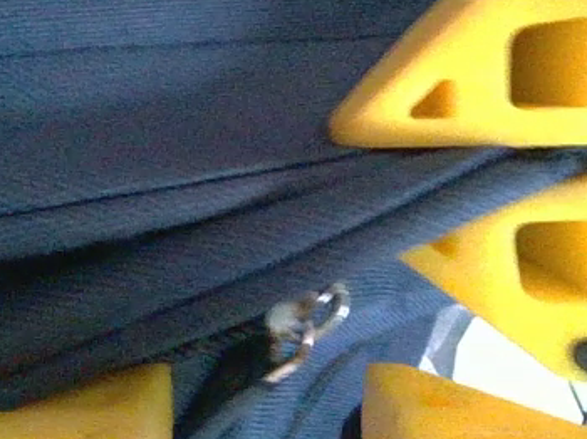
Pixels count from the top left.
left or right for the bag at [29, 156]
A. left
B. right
A
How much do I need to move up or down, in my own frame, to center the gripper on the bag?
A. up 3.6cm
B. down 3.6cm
A
